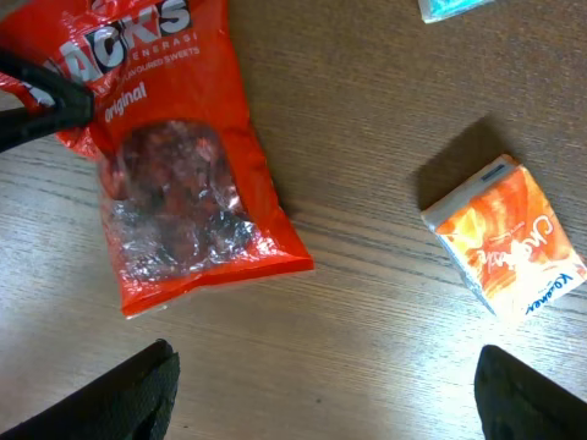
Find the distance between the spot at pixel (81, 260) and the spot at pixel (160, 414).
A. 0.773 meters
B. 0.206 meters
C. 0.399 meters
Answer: B. 0.206 meters
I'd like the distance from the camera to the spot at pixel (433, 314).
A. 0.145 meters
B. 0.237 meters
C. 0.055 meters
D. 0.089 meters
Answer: B. 0.237 meters
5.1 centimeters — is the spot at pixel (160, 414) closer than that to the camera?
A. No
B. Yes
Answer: A. No
